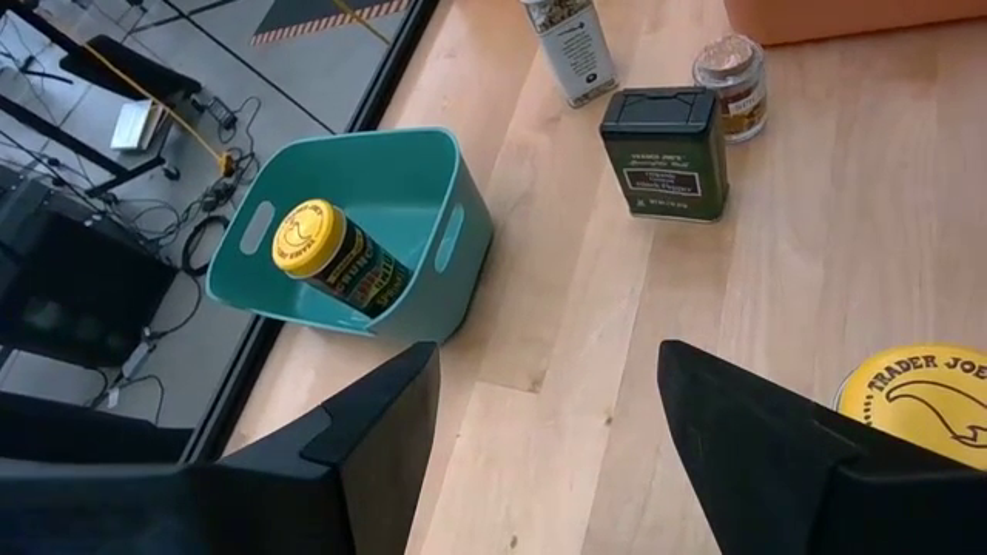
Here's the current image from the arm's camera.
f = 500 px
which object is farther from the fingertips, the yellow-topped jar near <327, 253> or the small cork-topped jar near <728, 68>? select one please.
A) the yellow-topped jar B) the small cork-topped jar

B

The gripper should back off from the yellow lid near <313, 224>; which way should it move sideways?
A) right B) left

A

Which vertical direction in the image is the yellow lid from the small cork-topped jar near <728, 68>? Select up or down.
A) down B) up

A

